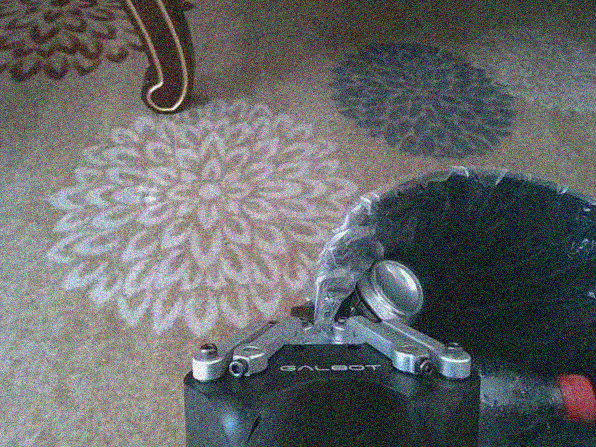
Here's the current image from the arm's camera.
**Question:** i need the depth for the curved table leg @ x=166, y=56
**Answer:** 57.4 cm

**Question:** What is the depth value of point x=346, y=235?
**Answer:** 19.2 cm

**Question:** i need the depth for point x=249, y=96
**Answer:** 70.1 cm

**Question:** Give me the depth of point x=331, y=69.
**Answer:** 77.1 cm

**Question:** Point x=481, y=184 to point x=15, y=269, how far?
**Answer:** 54.6 cm

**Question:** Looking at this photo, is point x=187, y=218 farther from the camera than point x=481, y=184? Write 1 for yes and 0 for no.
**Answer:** 1

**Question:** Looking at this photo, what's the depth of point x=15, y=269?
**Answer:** 47.3 cm

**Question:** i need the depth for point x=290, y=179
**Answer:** 59.1 cm

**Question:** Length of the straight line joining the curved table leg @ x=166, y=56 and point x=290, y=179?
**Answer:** 27.6 cm

